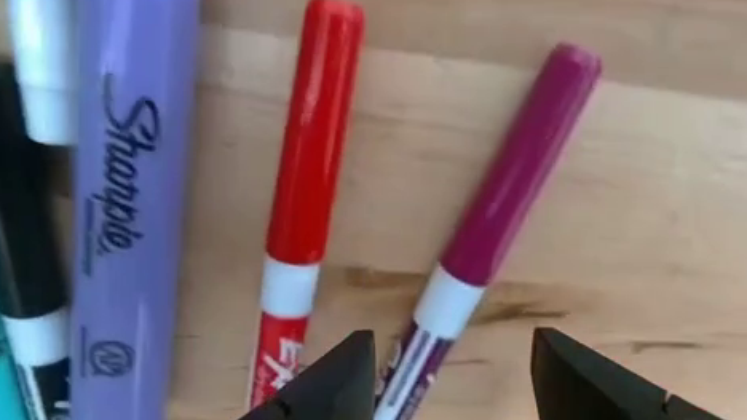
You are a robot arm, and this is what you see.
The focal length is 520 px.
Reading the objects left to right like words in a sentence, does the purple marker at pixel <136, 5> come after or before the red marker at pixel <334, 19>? before
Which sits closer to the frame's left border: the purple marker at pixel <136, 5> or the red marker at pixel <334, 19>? the purple marker
